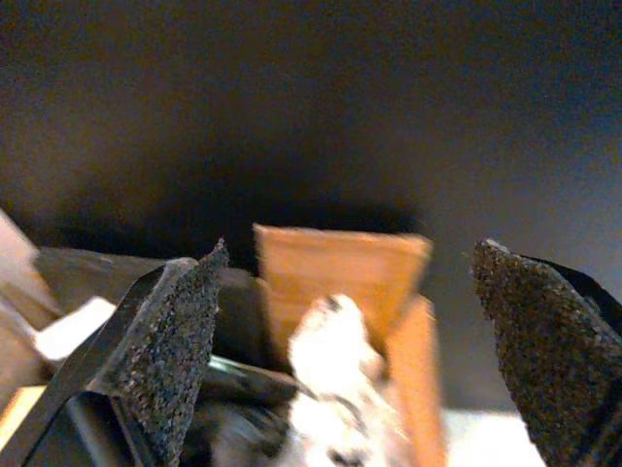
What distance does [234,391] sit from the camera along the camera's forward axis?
42.5 centimetres

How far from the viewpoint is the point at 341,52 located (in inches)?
10.20

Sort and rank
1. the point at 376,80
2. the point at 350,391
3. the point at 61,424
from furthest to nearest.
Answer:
1. the point at 350,391
2. the point at 376,80
3. the point at 61,424

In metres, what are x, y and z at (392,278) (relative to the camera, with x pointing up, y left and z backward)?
(-0.051, -0.084, -0.404)

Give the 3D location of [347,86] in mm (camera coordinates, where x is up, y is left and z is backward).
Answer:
(100, -26, -277)

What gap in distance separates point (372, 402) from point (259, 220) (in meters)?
0.21

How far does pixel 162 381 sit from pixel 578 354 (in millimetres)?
73

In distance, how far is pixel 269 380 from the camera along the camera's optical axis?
435 millimetres

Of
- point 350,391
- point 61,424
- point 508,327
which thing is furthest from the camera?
point 350,391

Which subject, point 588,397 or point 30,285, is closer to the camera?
point 588,397

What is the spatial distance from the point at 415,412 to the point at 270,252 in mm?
213

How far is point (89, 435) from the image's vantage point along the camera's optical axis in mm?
58

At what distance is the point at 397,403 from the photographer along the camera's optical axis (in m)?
0.41

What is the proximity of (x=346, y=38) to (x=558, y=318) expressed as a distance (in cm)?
22.7

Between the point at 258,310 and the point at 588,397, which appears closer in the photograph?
the point at 588,397

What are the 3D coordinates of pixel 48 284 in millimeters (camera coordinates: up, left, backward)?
(-64, 298, -449)

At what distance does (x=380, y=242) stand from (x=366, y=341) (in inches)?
5.60

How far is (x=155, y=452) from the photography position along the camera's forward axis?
68 mm

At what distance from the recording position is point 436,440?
35.4 cm

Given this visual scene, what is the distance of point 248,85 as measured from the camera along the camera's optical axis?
28.5 cm

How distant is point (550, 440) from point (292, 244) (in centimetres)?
30.7

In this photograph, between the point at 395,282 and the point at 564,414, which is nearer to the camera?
the point at 564,414

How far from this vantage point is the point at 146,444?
0.212ft
